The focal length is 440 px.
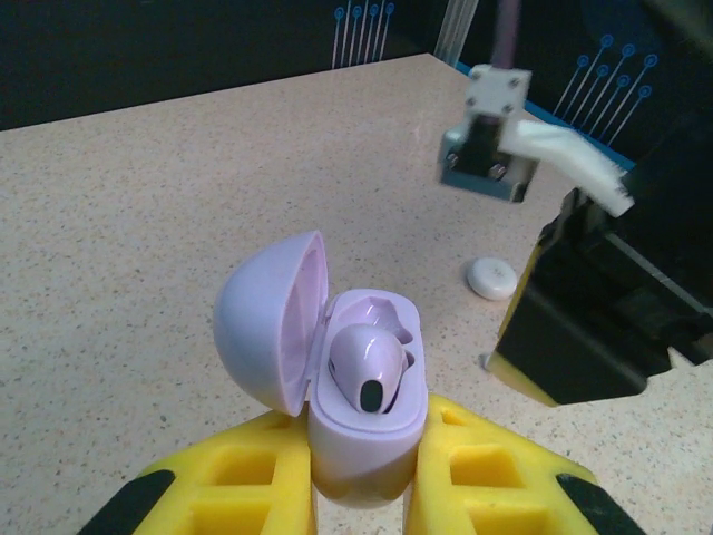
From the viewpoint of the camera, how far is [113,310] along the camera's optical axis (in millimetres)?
349

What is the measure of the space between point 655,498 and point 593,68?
25.42 inches

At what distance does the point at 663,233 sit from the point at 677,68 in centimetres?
64.5

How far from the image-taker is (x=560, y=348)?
0.172 meters

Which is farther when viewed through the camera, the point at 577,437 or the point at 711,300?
the point at 577,437

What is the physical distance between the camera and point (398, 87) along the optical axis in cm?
72.1

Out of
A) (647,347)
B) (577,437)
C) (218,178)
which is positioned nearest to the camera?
(647,347)

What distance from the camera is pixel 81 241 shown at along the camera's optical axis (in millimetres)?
391

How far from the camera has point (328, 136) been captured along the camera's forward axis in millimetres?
581

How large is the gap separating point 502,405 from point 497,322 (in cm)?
8.4

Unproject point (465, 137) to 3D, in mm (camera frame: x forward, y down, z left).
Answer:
(174, -52, -44)

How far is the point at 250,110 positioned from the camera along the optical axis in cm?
59.2

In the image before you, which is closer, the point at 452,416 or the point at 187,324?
the point at 452,416

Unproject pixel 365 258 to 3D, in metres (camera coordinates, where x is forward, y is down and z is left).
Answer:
(0.438, -0.009, -0.010)

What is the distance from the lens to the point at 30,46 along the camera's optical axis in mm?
451

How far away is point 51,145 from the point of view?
47.4 cm

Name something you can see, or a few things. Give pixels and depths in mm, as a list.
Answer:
- seated purple earbud (368,361): 68 mm
- purple charging case (368,440): 66 mm

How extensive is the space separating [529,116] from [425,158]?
275 millimetres
